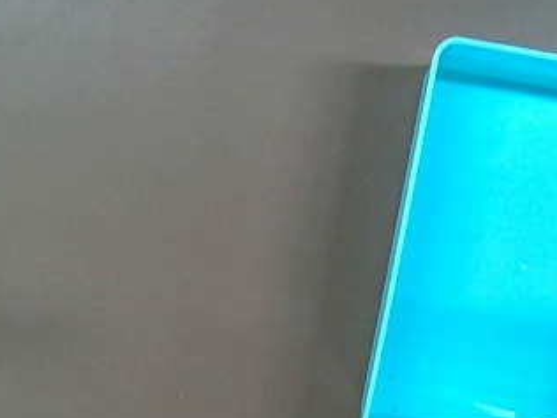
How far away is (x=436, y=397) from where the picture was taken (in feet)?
1.91

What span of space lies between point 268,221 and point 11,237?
0.22 metres

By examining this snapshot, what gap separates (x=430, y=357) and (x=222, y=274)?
0.633ft

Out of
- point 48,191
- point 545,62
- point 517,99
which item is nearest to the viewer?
point 545,62

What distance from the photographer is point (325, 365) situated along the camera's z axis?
1.916 ft

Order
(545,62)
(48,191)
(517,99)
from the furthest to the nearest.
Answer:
(48,191)
(517,99)
(545,62)

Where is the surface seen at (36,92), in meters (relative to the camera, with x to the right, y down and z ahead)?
(-0.194, -0.092, 0.572)

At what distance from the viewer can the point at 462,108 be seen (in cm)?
55.0

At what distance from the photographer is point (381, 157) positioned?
0.56 meters

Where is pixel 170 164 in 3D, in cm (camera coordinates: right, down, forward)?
(-8.8, -3.5, 57.2)

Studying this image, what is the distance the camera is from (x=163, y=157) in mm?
571

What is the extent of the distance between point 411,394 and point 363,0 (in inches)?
12.99

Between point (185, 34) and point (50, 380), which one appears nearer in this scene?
point (185, 34)

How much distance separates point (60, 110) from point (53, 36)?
57 mm

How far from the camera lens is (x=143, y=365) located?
595 millimetres

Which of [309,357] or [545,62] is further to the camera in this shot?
[309,357]

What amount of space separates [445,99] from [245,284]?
224 millimetres

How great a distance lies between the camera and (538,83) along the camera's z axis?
1.746 feet

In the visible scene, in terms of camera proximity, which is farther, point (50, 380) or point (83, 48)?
point (50, 380)

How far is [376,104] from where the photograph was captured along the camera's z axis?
1.820ft

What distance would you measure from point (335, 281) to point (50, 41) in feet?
0.98

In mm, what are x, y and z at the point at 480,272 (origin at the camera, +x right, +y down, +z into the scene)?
(171, 54, 565)

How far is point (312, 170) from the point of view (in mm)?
564
